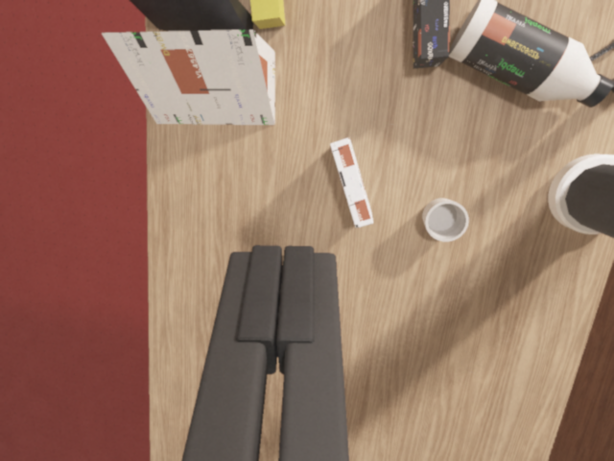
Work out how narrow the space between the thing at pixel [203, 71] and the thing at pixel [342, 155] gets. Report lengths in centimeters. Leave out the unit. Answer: 7.8
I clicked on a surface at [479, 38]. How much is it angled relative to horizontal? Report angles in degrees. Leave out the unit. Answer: 26
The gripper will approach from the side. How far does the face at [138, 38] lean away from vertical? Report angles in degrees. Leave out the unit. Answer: 42
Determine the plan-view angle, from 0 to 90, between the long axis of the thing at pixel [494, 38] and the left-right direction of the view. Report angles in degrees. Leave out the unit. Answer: 26
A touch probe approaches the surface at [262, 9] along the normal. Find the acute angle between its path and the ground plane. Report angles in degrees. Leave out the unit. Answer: 90
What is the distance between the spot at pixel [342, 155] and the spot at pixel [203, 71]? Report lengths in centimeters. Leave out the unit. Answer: 17.6
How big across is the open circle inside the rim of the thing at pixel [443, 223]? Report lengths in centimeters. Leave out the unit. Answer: 4.2
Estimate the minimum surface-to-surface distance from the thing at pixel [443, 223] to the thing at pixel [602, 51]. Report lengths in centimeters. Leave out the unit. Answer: 19.9
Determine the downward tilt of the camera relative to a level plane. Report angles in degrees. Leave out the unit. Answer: 74
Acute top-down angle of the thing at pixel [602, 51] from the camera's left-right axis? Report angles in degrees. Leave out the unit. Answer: 33
